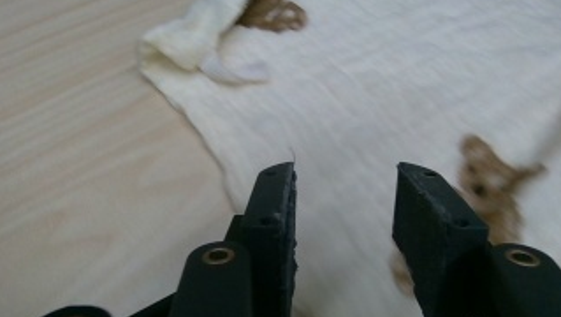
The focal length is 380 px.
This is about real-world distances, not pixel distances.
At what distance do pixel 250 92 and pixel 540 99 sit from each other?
0.456ft

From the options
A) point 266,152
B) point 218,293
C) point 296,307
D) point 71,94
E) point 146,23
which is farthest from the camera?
point 146,23

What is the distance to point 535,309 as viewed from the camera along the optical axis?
0.173 ft

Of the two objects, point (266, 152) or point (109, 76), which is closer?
point (266, 152)

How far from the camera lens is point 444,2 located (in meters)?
0.213

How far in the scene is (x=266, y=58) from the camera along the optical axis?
194 mm

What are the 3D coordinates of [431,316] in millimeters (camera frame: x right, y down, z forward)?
(31, 33, 75)

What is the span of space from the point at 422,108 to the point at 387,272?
80 millimetres

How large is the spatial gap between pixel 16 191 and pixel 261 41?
5.01 inches

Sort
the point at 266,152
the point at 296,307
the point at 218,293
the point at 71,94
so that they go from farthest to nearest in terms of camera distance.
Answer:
1. the point at 71,94
2. the point at 266,152
3. the point at 296,307
4. the point at 218,293

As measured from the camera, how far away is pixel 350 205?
0.493 ft

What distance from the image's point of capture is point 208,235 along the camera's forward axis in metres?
0.147

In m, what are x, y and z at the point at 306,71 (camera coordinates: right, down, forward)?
(0.013, -0.043, 0.189)

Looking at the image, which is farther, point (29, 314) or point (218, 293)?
point (29, 314)

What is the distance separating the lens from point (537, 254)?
0.066 m

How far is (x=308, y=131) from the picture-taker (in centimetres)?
17.0

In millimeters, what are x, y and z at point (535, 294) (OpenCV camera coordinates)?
(40, 21, 56)

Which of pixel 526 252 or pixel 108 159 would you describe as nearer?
pixel 526 252

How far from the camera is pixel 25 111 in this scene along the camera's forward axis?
18.3 centimetres

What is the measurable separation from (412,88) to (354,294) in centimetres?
10.2

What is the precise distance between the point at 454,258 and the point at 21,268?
0.148 m

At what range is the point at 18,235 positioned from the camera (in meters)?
0.151
